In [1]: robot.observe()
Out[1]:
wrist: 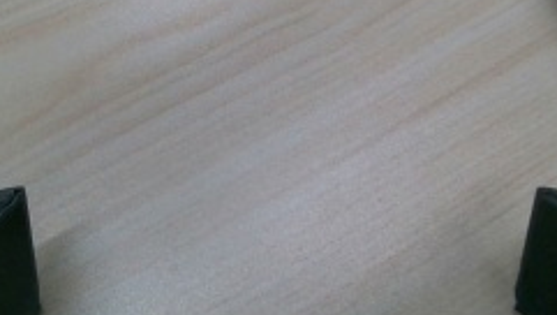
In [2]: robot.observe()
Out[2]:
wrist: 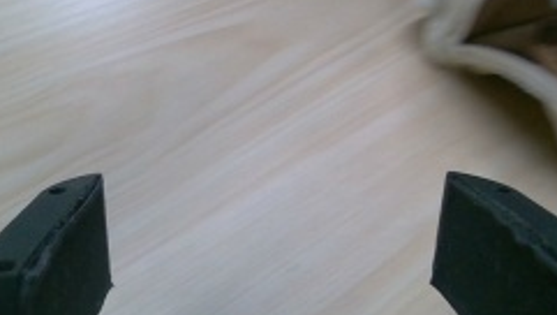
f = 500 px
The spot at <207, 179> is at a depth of 175 millimeters.
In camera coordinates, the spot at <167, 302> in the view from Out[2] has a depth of 149 millimeters.
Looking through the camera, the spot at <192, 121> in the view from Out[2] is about 187 millimeters away.
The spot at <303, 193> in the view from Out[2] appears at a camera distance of 179 millimeters.
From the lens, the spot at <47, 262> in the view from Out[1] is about 97 millimeters away.
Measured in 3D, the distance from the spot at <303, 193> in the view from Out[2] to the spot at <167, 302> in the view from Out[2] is 61 millimeters.
